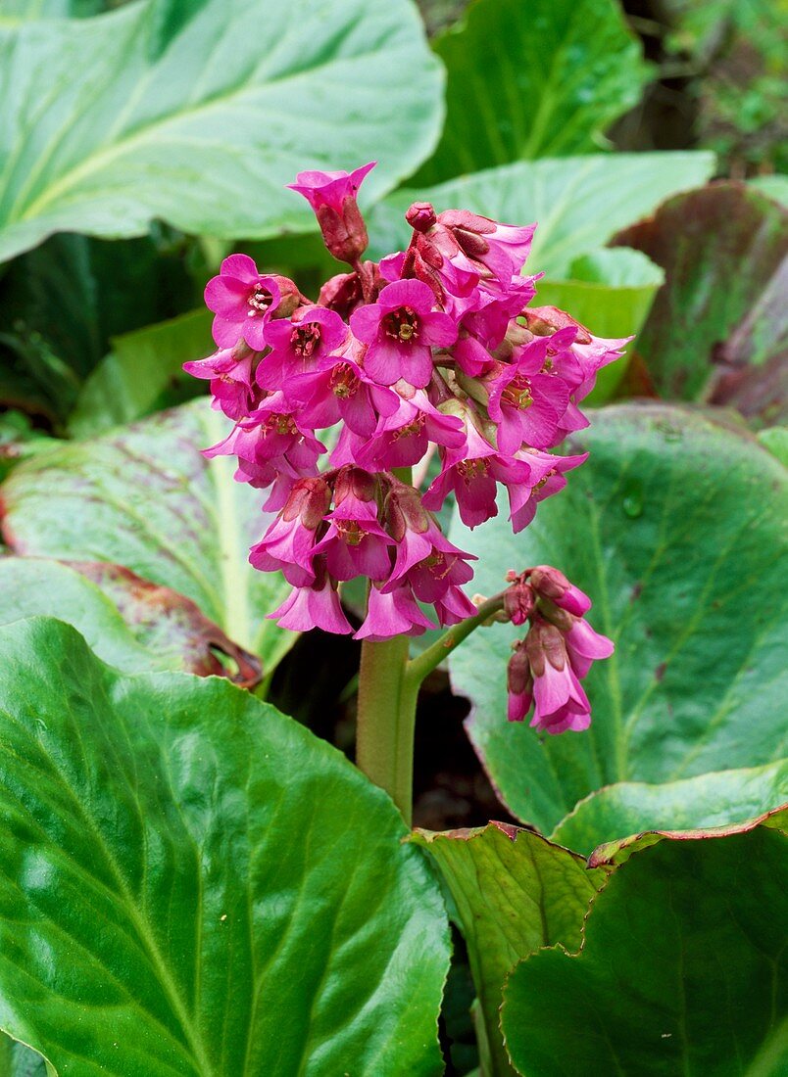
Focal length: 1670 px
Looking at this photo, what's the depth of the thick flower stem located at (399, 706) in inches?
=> 15.2 inches
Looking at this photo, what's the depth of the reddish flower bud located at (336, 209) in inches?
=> 13.2 inches
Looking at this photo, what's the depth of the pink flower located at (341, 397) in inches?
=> 12.4 inches
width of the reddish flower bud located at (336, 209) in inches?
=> 0.6 inches
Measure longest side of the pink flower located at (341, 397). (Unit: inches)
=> 0.9 inches
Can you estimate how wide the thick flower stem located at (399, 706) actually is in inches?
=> 0.5 inches
